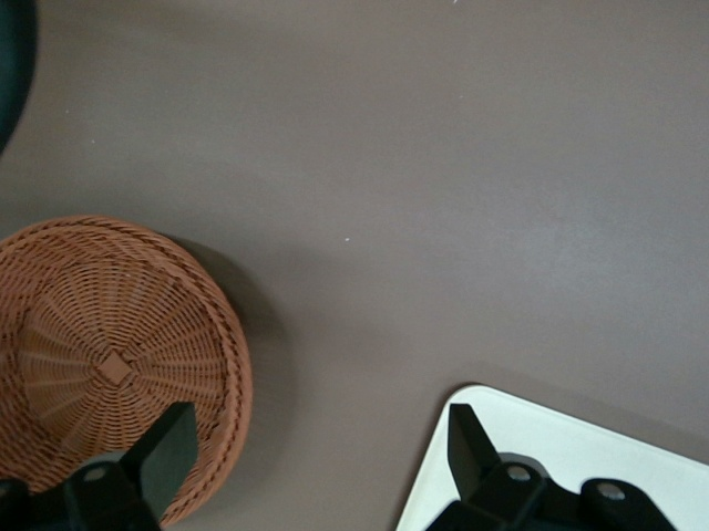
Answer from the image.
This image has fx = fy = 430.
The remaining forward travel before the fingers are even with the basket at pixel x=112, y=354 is 24 centimeters.
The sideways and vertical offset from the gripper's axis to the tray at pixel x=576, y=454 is 22 centimeters right and 16 centimeters down.
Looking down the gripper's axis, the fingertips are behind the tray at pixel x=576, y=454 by 22 centimeters.
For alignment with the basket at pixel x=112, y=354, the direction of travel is left.
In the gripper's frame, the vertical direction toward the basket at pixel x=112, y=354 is down.
